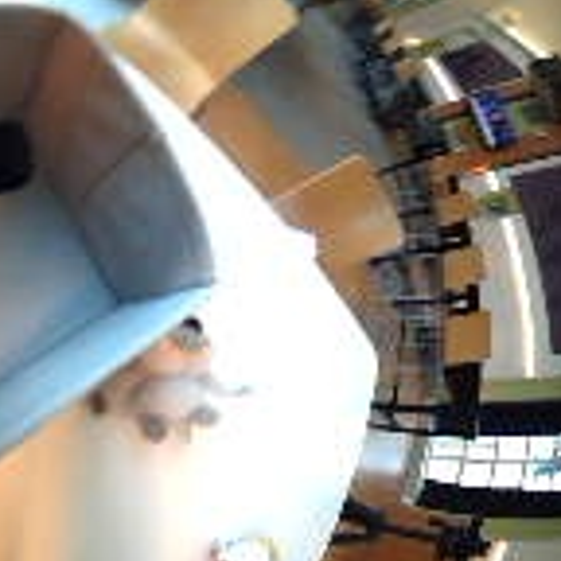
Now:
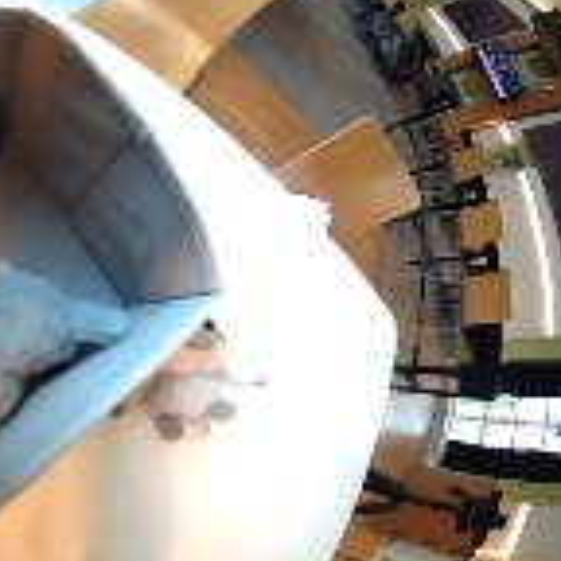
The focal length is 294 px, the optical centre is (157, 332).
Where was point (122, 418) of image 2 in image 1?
[105, 417]
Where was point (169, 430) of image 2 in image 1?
[152, 431]
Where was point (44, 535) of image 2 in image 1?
[18, 530]
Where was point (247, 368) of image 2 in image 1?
[232, 376]
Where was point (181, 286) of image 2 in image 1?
[174, 281]
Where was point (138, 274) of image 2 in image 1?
[133, 271]
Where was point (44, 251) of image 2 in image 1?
[49, 241]
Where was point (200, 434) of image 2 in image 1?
[182, 437]
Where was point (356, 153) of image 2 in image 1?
[347, 186]
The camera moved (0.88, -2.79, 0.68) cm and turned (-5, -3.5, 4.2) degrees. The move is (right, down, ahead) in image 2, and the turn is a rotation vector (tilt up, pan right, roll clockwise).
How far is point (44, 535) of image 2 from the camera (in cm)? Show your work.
Match in image 1: (18, 530)
Lens distortion: too large to triangulate
Depth: about 24.5 cm
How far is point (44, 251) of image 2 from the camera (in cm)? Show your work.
Match in image 1: (49, 241)
Lens distortion: too large to triangulate
Depth: about 25.1 cm
